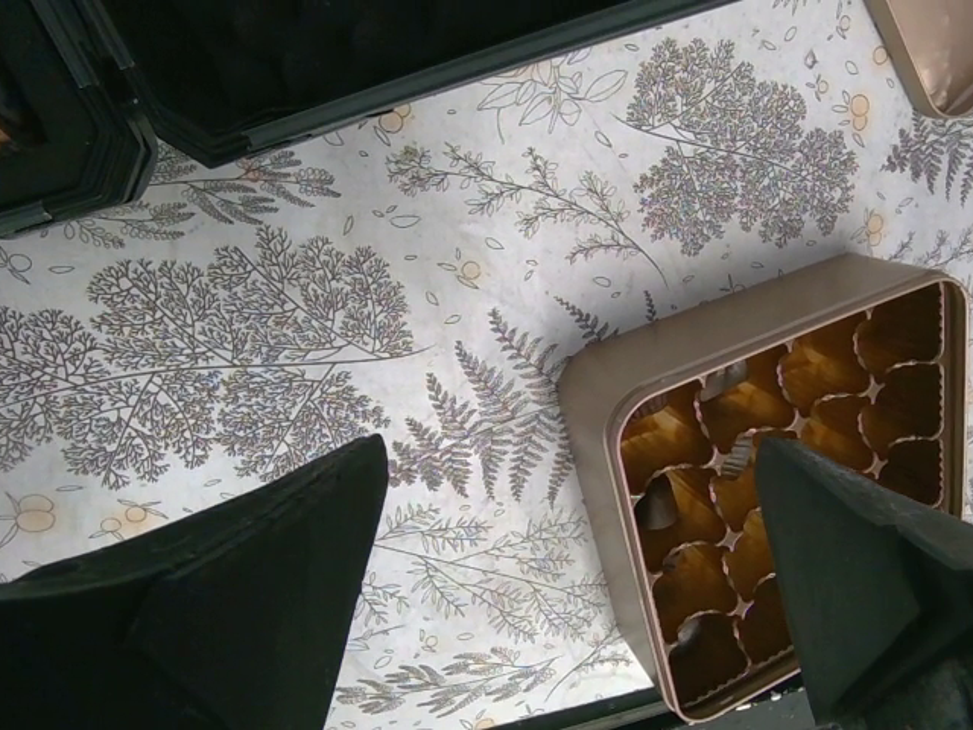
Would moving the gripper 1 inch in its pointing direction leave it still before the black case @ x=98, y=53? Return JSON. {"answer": true}
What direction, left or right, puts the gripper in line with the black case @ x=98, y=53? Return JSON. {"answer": "left"}
